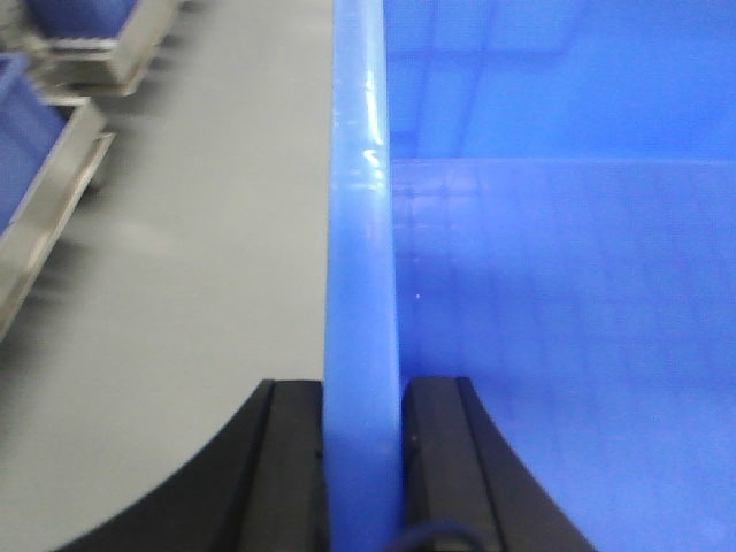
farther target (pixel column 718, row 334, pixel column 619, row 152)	pixel column 619, row 152
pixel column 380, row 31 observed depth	0.16 m
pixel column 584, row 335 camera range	0.29 m
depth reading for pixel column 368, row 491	0.09 m
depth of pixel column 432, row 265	0.37 m
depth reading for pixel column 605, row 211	0.40 m
